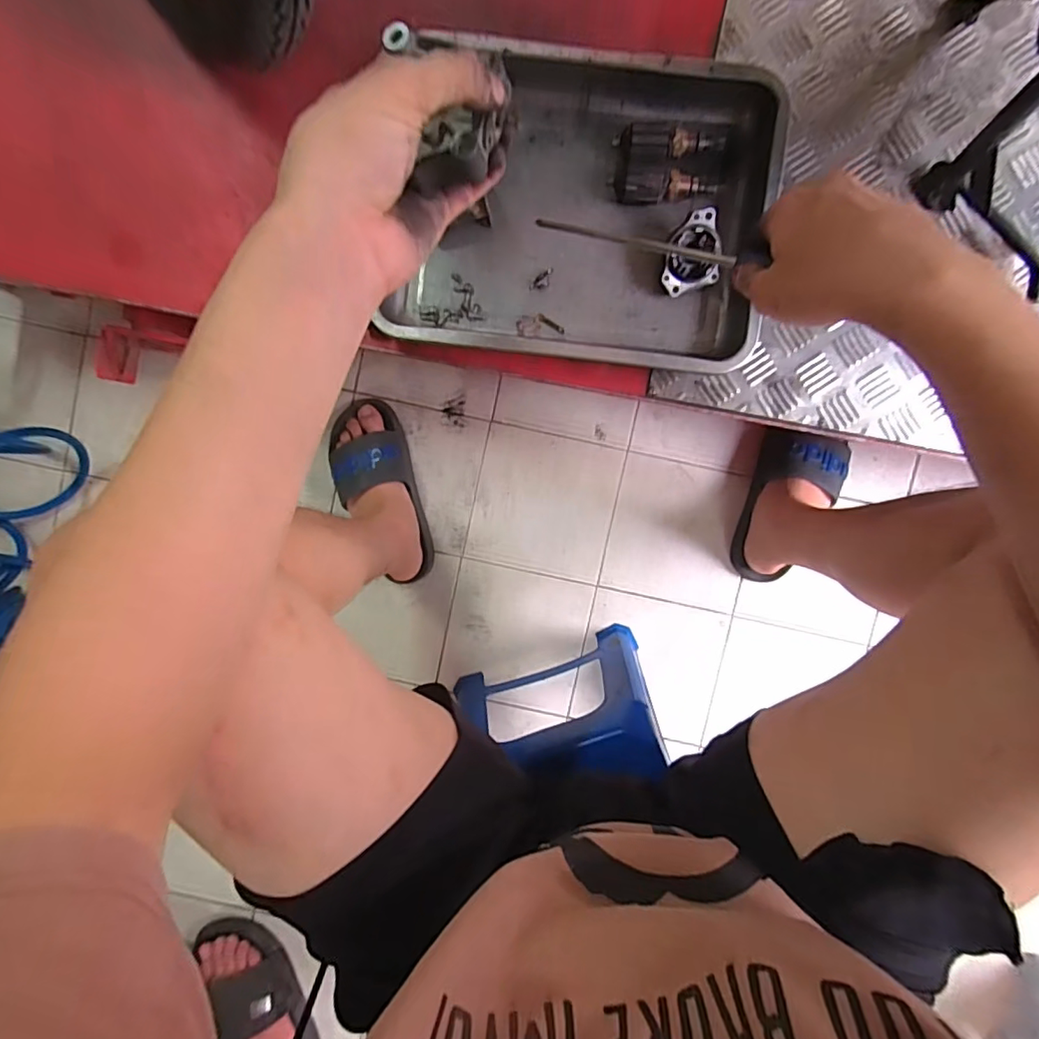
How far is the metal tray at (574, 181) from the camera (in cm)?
54.6
